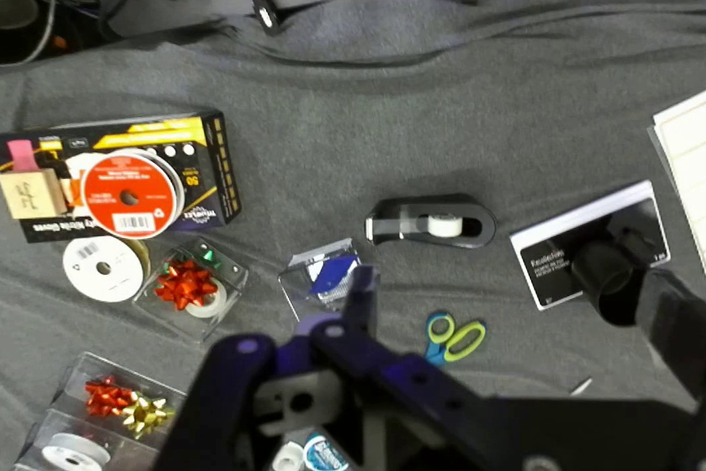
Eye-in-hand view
Would you mind estimating how wide the red spool is? 9.7 centimeters
Point to a flat pack, then give the depth in centimetres. (548, 277), 68.7 centimeters
Give a pixel on any box, and its distance along the optical axis in centimetres. (199, 151), 55.7 centimeters
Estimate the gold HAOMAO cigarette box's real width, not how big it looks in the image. gold HAOMAO cigarette box not visible
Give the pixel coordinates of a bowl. bowl not visible
